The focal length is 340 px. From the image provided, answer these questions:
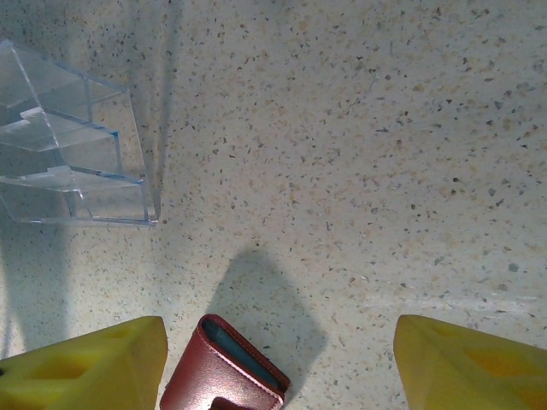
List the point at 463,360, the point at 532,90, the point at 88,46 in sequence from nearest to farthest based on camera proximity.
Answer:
the point at 463,360 < the point at 532,90 < the point at 88,46

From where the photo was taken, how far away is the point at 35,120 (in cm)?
19.2

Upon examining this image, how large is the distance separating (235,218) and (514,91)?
0.149m

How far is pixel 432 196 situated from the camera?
0.489 ft

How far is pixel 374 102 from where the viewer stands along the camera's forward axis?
0.151 metres

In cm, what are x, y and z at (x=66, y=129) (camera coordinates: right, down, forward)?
(-12.3, -4.7, 19.5)

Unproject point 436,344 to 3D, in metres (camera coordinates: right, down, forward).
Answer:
(0.035, 0.029, 0.071)

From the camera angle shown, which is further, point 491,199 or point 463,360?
point 491,199

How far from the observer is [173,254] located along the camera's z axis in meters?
0.241

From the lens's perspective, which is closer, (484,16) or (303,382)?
(484,16)

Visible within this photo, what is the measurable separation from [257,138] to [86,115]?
125 mm

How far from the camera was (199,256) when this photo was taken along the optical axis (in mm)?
229

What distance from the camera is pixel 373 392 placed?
189 mm

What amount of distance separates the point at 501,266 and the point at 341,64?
11.4 cm

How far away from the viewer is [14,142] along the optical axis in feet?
0.792

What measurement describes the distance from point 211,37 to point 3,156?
27.4cm

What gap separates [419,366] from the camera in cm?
7.8
